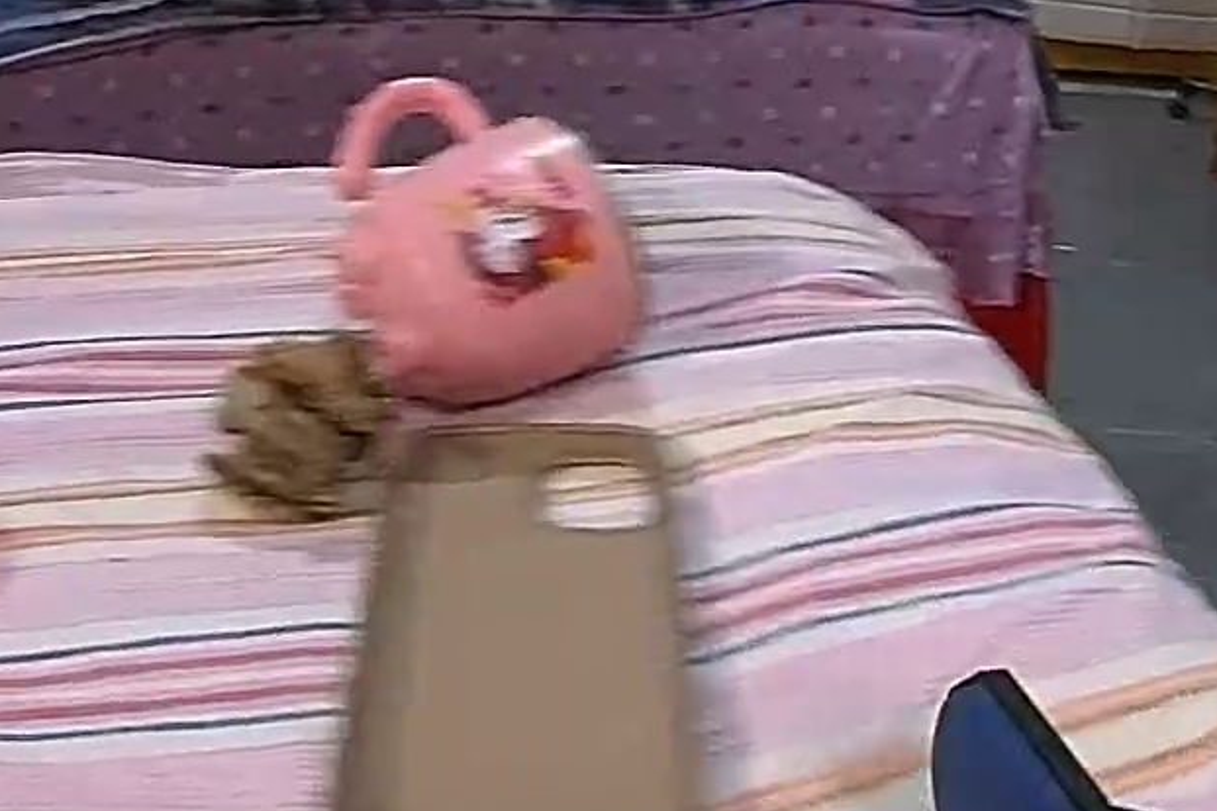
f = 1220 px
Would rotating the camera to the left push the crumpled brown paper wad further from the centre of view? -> no
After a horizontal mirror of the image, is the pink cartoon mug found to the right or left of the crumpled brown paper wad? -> left
